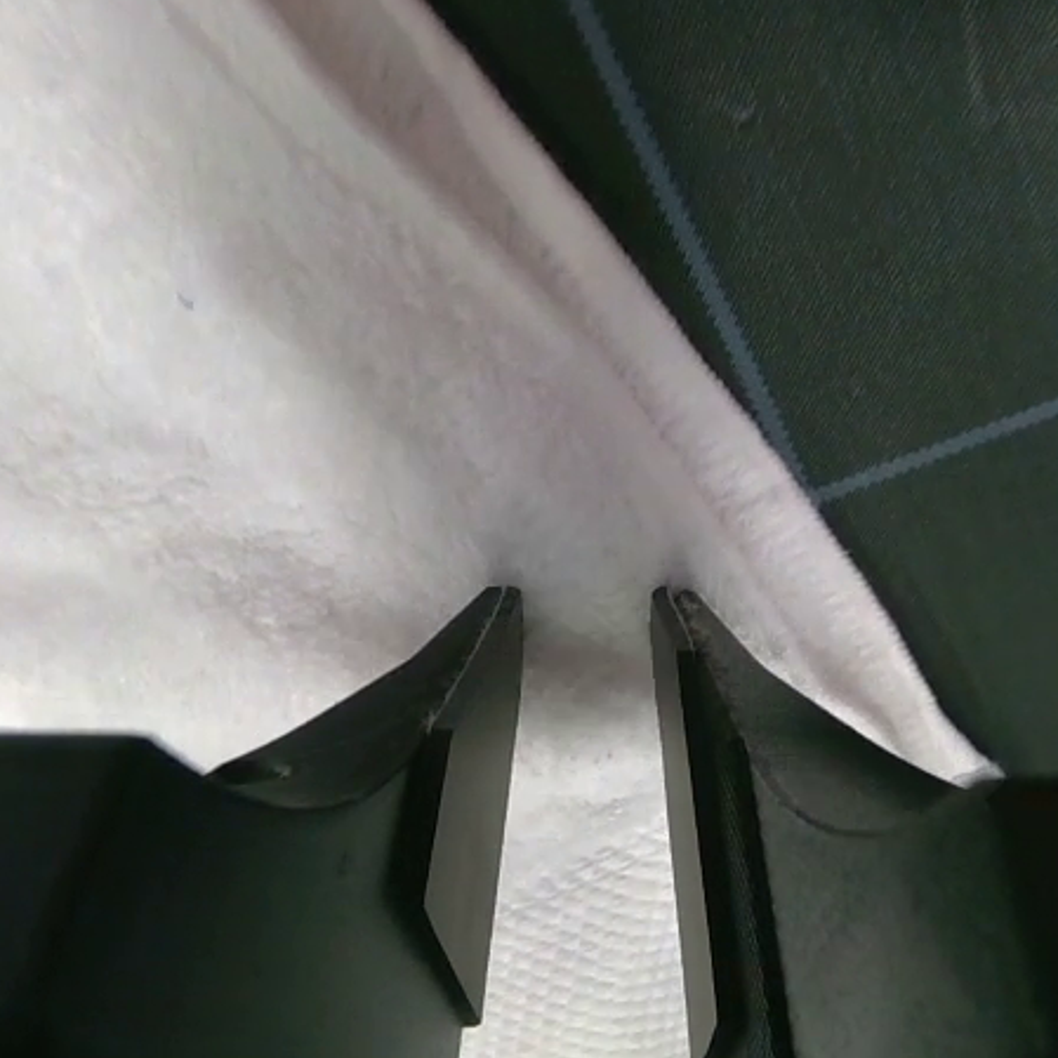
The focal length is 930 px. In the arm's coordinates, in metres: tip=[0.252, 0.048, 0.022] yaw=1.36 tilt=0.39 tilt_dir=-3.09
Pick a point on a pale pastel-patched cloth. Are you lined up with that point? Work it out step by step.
Pale pastel-patched cloth: at (250, 356)
Where the gripper would land: (585, 618)
Gap right in the picture ≈ -0.047 m
Gap up in the picture ≈ 0.043 m
Picture right, in the arm's axes = (cos(yaw), sin(yaw)) = (cos(1.36), sin(1.36)) = (0.209, 0.978)
Picture up, in the arm's axes = (-sin(yaw), cos(yaw)) = (-0.978, 0.209)
Move = gap right * picture right + gap up * picture up = -0.047 * (0.209, 0.978) + 0.043 * (-0.978, 0.209) = (-0.052, -0.037) m
New position = tip + move = (0.252, 0.048) + (-0.052, -0.037) = (0.200, 0.011) m
Length of the move = sqrt((-0.052)^2 + (-0.037)^2) = 0.064 m
Lined up (within 0.02 m)? 0.064 >= 0.02, so no
